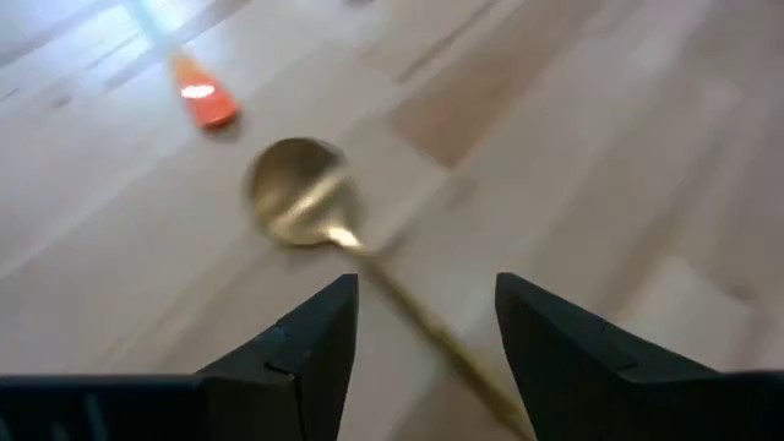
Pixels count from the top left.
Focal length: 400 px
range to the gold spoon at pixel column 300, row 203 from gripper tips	2.7 in
